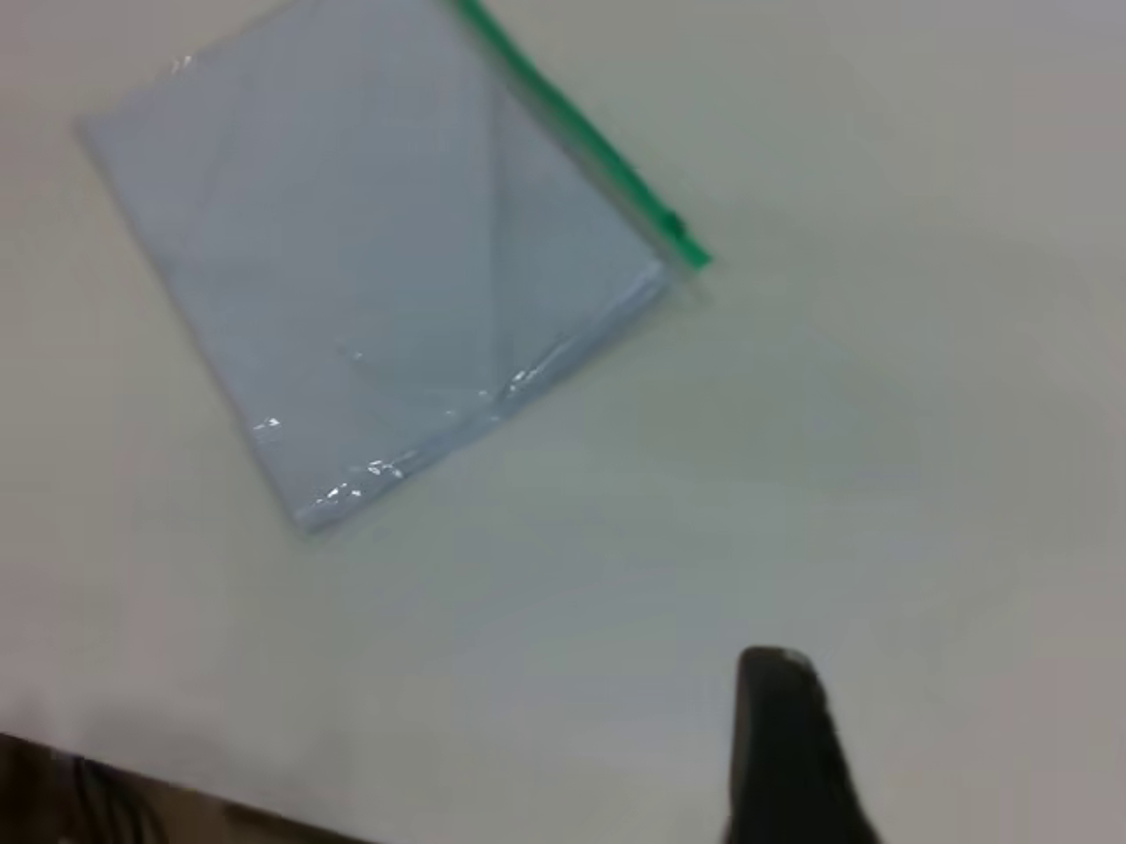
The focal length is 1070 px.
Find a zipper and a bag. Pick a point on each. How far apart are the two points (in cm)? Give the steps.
Zipper: at (572, 132), depth ≈ 58.0 cm
Bag: at (386, 264), depth ≈ 56.2 cm
Difference across the image ≈ 12.3 cm
Depth difference = 58.0 − 56.2 = 1.8 cm
Distance = √(difference across the image² + depth difference²) = √(12.3² + 1.8²) = 12.4 cm
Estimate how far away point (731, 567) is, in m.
0.475
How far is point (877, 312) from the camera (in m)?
0.514
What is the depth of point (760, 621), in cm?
46.4
